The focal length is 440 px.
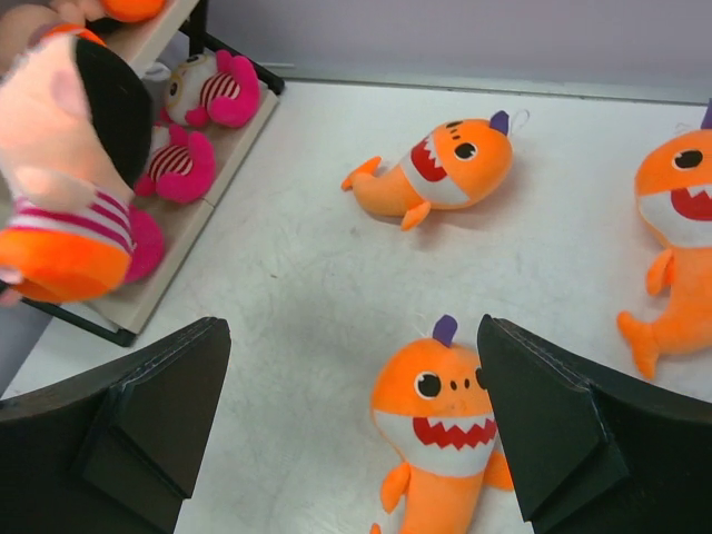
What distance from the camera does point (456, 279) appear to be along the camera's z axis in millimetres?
518

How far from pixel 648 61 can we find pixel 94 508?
66.9 centimetres

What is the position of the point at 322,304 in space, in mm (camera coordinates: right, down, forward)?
(-41, 50, 569)

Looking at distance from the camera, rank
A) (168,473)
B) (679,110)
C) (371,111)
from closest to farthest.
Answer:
(168,473)
(679,110)
(371,111)

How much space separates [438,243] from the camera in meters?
0.55

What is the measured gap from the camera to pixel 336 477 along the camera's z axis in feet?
1.54

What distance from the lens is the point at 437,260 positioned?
53.8cm

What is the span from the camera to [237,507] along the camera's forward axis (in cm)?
49.2

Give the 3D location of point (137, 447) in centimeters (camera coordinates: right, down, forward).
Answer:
(-4.5, 3.8, 9.0)

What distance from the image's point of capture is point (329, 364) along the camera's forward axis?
528 mm

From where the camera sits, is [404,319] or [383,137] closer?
[404,319]

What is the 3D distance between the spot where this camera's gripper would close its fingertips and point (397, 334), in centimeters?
37.5

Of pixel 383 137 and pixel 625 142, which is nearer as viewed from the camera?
pixel 625 142

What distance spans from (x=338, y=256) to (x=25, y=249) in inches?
15.21

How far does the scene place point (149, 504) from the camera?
0.10 meters

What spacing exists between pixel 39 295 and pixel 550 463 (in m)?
0.29

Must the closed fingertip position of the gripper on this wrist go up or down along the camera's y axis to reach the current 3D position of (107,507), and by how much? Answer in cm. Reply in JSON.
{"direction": "down", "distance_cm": 2.6}

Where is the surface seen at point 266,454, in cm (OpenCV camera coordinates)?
(-10.2, 22.0, 50.8)

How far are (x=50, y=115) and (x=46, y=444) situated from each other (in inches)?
9.77

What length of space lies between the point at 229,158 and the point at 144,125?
0.44 meters

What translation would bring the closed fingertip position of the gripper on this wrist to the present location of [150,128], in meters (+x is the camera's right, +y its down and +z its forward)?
(-0.134, -0.111, 0.143)

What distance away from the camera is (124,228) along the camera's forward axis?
0.28 meters

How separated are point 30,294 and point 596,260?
19.87 inches

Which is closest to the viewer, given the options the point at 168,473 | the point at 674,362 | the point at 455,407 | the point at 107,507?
the point at 107,507

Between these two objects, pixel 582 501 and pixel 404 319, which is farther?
pixel 404 319

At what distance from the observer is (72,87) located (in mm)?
249

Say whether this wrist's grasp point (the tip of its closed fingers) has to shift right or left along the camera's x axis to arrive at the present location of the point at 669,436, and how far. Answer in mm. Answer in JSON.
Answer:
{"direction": "right", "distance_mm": 46}
